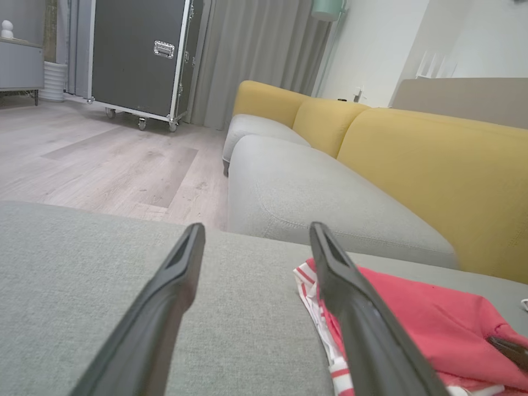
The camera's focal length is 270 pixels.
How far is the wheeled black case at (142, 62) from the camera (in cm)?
212.7
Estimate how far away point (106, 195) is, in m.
1.149
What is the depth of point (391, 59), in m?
1.789
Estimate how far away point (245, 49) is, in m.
3.132
